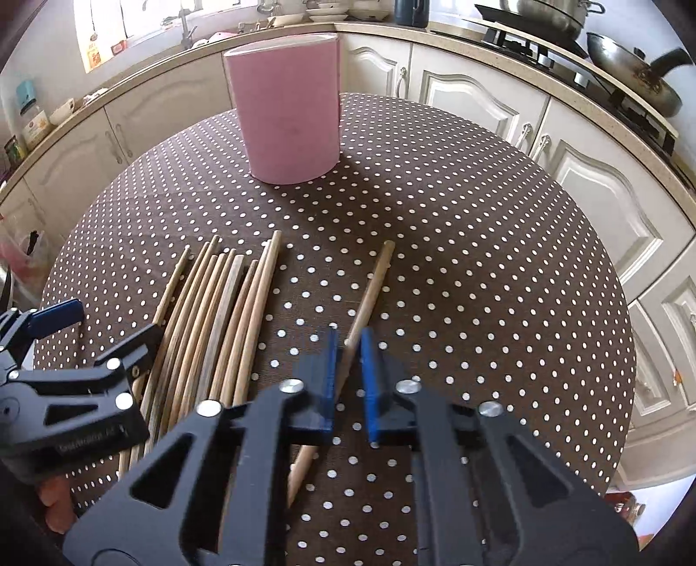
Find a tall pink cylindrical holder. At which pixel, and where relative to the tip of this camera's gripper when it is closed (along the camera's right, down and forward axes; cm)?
(286, 109), offset (-4.4, -14.3, 2.6)

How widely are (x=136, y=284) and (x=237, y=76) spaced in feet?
0.531

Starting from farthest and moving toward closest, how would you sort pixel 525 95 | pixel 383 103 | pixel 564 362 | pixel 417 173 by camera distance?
1. pixel 525 95
2. pixel 383 103
3. pixel 417 173
4. pixel 564 362

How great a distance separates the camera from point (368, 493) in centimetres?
8.8

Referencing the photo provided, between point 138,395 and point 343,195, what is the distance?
0.642 ft

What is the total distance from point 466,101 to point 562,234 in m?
0.532

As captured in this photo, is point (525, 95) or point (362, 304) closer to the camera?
point (362, 304)

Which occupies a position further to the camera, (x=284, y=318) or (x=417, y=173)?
(x=417, y=173)

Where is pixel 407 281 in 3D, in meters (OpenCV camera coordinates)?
(0.033, 0.008, 0.153)

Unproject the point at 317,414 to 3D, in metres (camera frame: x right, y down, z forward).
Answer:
(-0.010, 0.043, 0.071)

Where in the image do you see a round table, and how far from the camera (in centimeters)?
[478, 283], 15.2 centimeters

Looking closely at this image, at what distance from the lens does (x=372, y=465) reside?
0.097 m

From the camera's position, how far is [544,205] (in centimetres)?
20.0

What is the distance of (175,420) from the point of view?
9.9 centimetres

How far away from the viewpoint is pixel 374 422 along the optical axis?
0.226ft

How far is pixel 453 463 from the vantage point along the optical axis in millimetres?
46

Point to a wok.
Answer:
(630, 78)

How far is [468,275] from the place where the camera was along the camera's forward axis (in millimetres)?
156

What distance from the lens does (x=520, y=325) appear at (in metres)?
0.135

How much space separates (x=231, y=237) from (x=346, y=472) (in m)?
0.159
